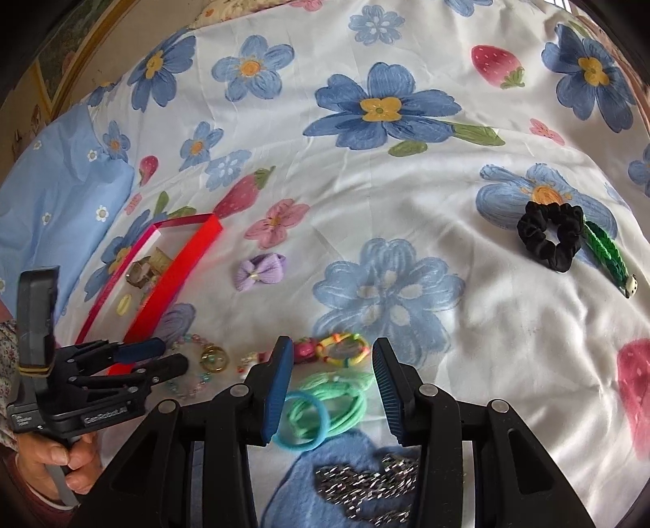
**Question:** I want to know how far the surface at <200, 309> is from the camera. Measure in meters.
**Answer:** Approx. 0.226 m.

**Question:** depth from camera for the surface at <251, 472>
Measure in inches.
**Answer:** Approx. 4.4 in.

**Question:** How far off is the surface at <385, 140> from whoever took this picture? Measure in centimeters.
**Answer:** Approx. 32.6 cm.

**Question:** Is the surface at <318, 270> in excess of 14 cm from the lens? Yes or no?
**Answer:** Yes.

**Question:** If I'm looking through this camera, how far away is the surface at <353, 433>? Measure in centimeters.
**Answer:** Approx. 11.9 cm.

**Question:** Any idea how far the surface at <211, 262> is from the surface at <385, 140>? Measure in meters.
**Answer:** Approx. 0.294 m.

